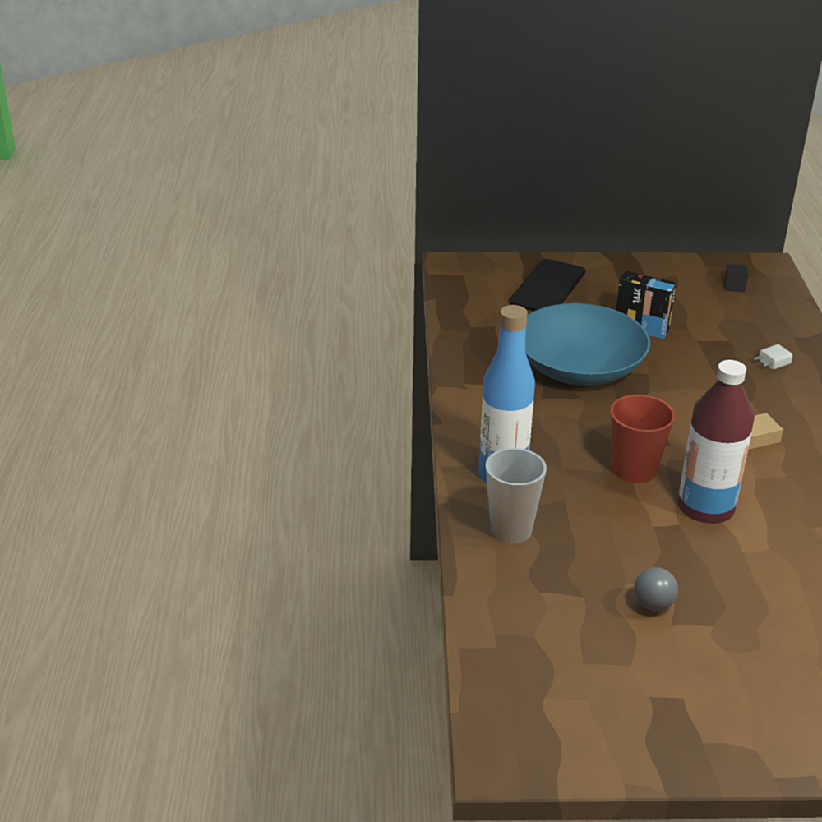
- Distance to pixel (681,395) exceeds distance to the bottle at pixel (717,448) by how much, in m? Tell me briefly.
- 0.28 m farther.
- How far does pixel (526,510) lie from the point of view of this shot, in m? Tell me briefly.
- 1.43 m, roughly.
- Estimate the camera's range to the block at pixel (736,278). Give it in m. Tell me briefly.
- Somewhere near 1.93 m.
